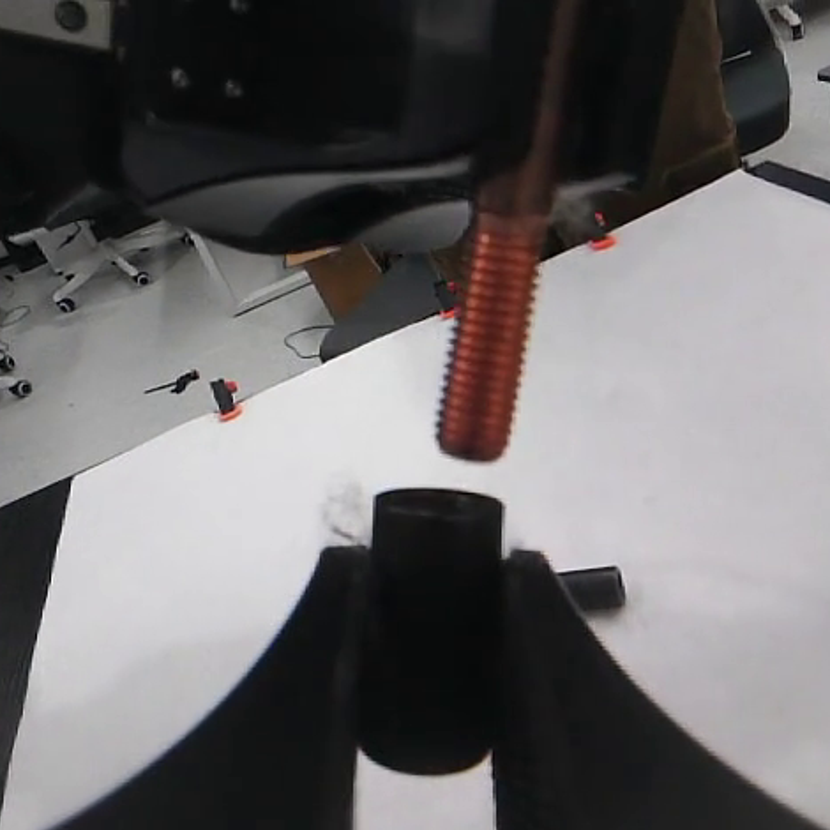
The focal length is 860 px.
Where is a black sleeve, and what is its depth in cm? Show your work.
Position in the image: (435, 663)
Edge pixels: (427, 776), (434, 490)
Apparent size = √((434 - 427)² + (776 - 490)²) = 286 px
Real size ≈ 3.6 cm
Depth = focal length · real size / apparent size = 860 · 3.6 / 286 = 10.8 cm
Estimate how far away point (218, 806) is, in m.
0.062
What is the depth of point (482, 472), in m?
0.506
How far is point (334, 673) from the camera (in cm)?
8.4
